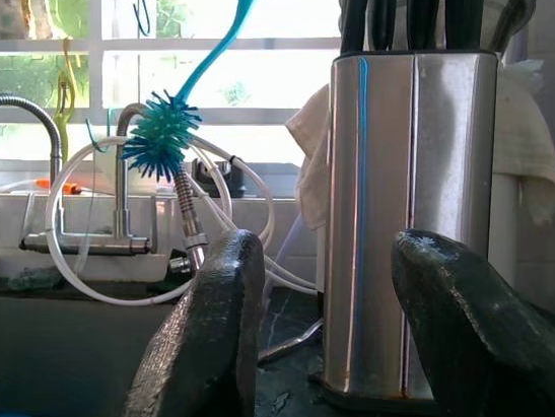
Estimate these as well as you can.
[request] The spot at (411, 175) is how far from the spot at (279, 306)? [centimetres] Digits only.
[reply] 28.5
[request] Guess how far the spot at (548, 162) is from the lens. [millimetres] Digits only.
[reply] 392
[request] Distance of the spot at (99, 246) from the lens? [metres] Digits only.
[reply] 0.551
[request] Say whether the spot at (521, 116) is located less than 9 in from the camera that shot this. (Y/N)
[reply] N.
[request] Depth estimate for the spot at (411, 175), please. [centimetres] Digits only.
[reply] 26.2
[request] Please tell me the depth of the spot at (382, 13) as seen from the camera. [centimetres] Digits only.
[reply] 31.4
